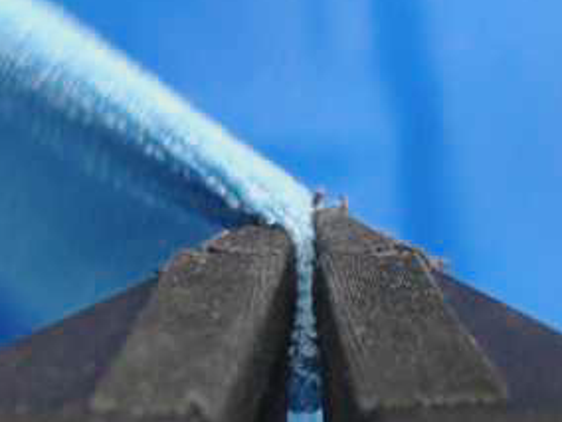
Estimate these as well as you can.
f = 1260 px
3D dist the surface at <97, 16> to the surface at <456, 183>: 11.2 cm
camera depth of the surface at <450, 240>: 33.7 cm
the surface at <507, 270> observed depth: 33.4 cm
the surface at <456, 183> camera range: 34.3 cm
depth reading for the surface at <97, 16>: 35.9 cm
